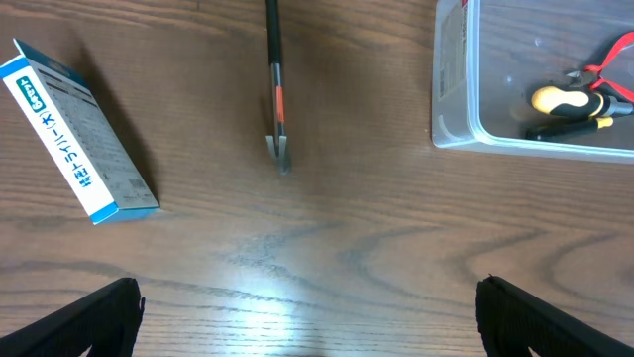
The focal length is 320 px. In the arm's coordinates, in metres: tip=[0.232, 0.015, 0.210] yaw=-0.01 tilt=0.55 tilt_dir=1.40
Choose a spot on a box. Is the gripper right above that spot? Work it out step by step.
Box: at (52, 93)
Where the gripper would land: (295, 233)
Error right in the picture ≈ -0.184 m
Error up in the picture ≈ 0.106 m
Picture right, in the arm's axes = (cos(yaw), sin(yaw)) = (cos(-0.01), sin(-0.01)) = (1.000, -0.010)
Picture up, in the arm's axes = (-sin(yaw), cos(yaw)) = (0.010, 1.000)
Move = error right * picture right + error up * picture up = -0.184 * (1.000, -0.010) + 0.106 * (0.010, 1.000) = (-0.183, 0.108) m
Target = tip + move = (0.232, 0.015) + (-0.183, 0.108) = (0.049, 0.123) m
Length of the move = sqrt((-0.183)^2 + 0.108^2) = 0.212 m
Lined up (within 0.02 m)? 0.212 >= 0.02, so no
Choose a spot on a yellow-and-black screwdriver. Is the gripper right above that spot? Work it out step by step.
Yellow-and-black screwdriver: at (592, 109)
Where the gripper would land: (295, 233)
Error right in the picture ≈ 0.299 m
Error up in the picture ≈ 0.128 m
Picture right, in the arm's axes = (cos(yaw), sin(yaw)) = (cos(-0.01), sin(-0.01)) = (1.000, -0.010)
Picture up, in the arm's axes = (-sin(yaw), cos(yaw)) = (0.010, 1.000)
Move = error right * picture right + error up * picture up = 0.299 * (1.000, -0.010) + 0.128 * (0.010, 1.000) = (0.300, 0.125) m
Target = tip + move = (0.232, 0.015) + (0.300, 0.125) = (0.532, 0.140) m
Length of the move = sqrt(0.300^2 + 0.125^2) = 0.325 m
Lined up (within 0.02 m)? 0.325 >= 0.02, so no
